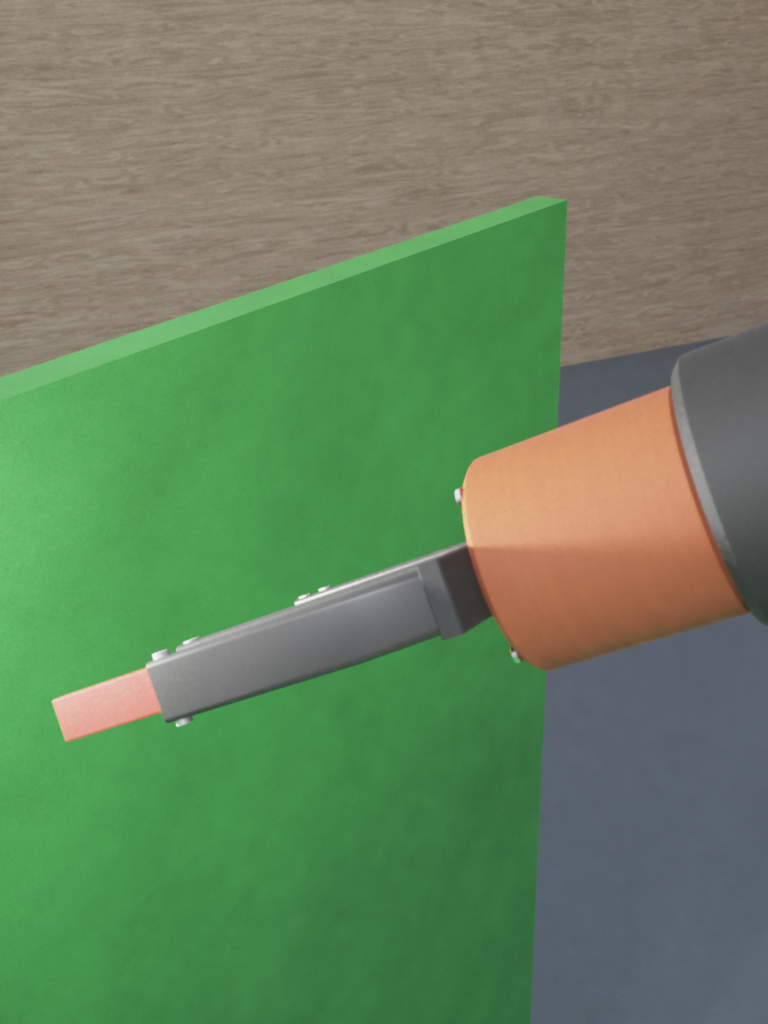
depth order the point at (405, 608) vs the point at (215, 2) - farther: the point at (215, 2)
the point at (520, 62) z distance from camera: 339.4 cm
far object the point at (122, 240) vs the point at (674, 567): the point at (122, 240)
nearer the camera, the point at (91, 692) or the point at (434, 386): the point at (91, 692)
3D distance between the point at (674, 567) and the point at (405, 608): 6.3 cm
